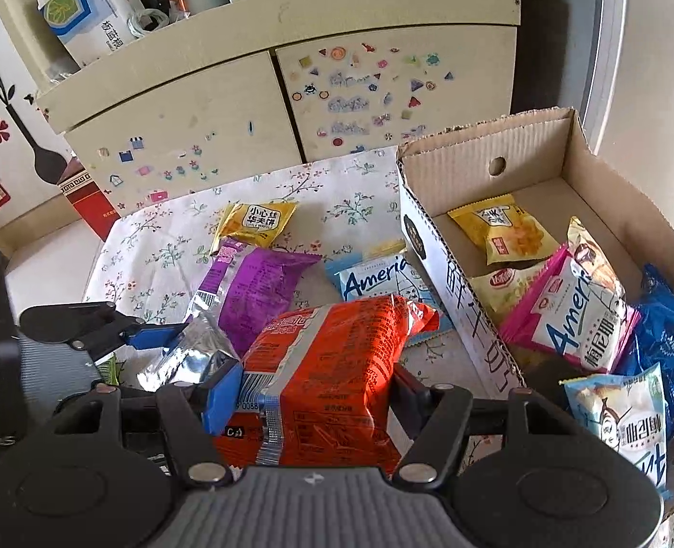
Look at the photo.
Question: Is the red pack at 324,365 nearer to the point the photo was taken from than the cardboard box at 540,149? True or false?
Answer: true

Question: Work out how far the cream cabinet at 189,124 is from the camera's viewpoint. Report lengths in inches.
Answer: ~13.5 inches

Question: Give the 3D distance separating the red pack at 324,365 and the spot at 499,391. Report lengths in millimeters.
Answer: ~131 millimeters

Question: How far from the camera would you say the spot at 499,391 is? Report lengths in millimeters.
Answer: ~187 millimeters

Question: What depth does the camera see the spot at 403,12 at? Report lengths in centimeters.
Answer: ~27.7 centimeters

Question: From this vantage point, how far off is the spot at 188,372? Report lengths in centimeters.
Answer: ~21.8 centimeters

